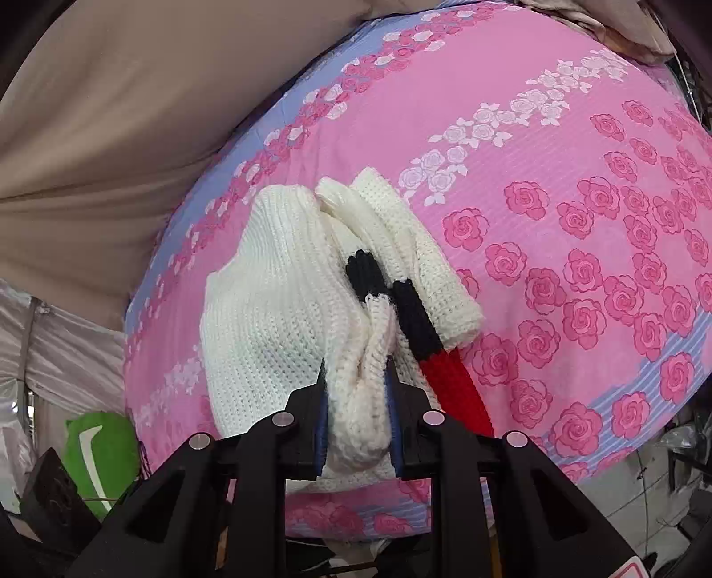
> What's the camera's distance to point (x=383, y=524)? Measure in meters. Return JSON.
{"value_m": 0.169}
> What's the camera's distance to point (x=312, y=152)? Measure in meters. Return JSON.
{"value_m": 0.340}
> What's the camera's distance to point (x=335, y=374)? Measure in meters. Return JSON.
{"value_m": 0.110}
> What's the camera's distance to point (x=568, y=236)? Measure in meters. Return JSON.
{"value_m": 0.154}
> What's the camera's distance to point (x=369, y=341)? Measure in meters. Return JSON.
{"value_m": 0.125}
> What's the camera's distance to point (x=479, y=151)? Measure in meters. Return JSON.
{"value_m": 0.207}
